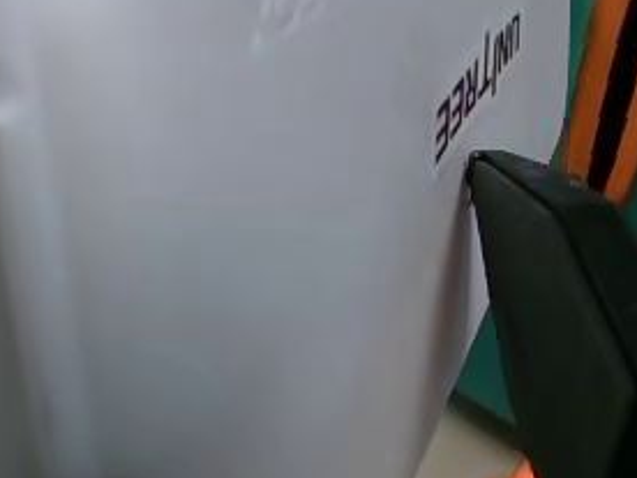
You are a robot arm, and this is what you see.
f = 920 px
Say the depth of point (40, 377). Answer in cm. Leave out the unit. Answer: 6.6
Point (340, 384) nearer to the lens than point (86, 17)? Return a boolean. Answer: false
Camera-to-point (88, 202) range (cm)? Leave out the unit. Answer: 6.4
